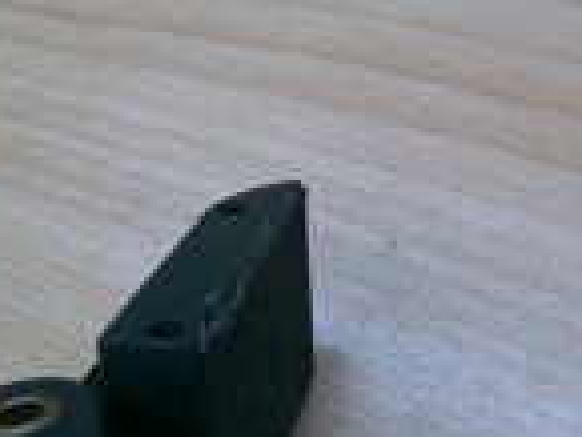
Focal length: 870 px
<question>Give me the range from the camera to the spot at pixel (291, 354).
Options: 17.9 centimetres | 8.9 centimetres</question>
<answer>8.9 centimetres</answer>
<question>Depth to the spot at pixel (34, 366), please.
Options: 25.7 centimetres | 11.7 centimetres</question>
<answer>11.7 centimetres</answer>
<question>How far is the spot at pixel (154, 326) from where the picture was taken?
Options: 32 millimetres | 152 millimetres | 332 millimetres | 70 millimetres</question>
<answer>70 millimetres</answer>
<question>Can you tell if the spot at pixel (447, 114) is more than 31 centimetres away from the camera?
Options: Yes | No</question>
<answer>No</answer>
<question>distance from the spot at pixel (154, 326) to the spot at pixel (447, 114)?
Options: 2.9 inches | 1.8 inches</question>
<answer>2.9 inches</answer>
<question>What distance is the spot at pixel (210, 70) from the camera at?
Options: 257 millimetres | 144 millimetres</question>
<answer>144 millimetres</answer>
